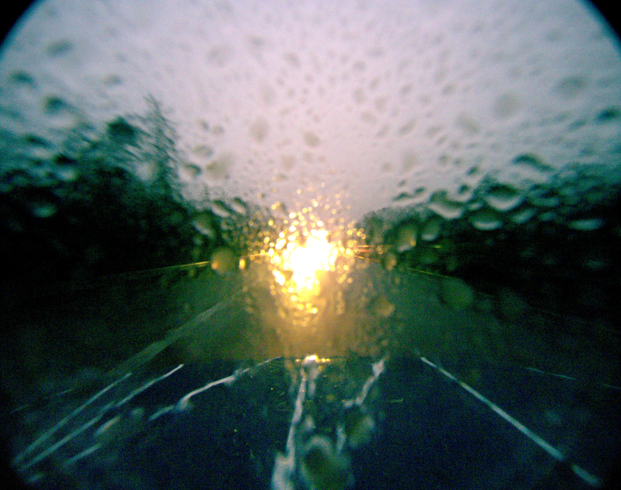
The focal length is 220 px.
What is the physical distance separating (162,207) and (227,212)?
2086 cm

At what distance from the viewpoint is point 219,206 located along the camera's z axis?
78144 mm

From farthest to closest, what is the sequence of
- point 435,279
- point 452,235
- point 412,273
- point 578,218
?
point 452,235
point 578,218
point 412,273
point 435,279

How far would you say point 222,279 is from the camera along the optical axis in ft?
38.7

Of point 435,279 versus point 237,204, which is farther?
point 237,204

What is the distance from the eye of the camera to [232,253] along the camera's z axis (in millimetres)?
32166

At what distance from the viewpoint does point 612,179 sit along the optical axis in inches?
1202

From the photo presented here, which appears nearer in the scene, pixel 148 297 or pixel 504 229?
pixel 148 297

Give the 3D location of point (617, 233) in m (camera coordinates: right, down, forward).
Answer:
(32.07, -1.50, 22.90)

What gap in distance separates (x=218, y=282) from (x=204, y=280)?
59.4 inches

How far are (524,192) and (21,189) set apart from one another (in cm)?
7996

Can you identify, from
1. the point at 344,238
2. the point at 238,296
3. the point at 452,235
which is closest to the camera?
the point at 344,238

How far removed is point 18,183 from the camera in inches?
887

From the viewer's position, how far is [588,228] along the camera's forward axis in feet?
87.5

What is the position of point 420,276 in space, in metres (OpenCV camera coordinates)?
(5.40, 1.47, 10.84)

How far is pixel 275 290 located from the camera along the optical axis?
8.20 m

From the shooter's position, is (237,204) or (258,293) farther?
(237,204)

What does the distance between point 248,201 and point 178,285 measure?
73.4 metres

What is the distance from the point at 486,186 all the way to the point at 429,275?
237ft

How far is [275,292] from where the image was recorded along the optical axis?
8.03 m

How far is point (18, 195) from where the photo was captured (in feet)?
70.7

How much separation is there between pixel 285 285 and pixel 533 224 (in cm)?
3940

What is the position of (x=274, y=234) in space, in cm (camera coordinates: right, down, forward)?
(-1199, -414, 7006)
